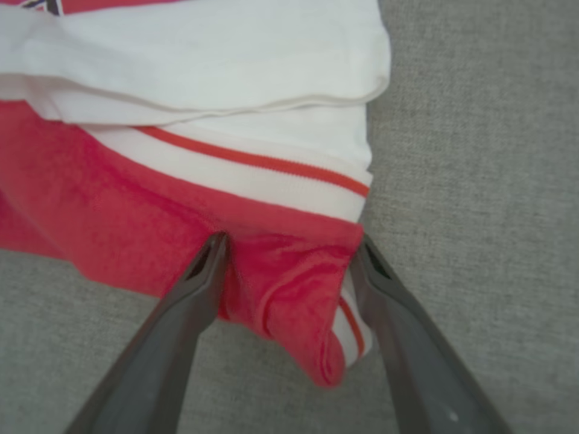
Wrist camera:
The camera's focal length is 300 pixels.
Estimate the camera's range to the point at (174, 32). 10.2 centimeters from the camera.
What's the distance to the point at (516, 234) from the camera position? The depth is 9.4 centimeters.
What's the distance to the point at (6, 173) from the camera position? Depth: 9.6 centimeters.
